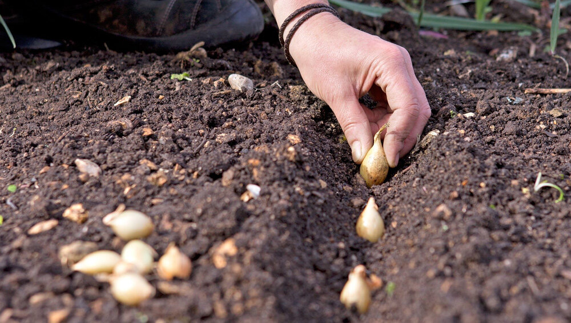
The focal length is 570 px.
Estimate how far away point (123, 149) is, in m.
0.502
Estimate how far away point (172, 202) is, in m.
0.448
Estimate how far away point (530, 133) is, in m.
0.550
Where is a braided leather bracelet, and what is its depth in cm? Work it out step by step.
Location: (298, 23)
Opposite edges: (281, 45), (321, 3)
Apparent size = √((321 − 281)² + (45 − 3)²) = 58 px
True size ≈ 5.8 cm
Depth = focal length × true size / apparent size = 570 × 5.8 / 58 = 57.0 cm
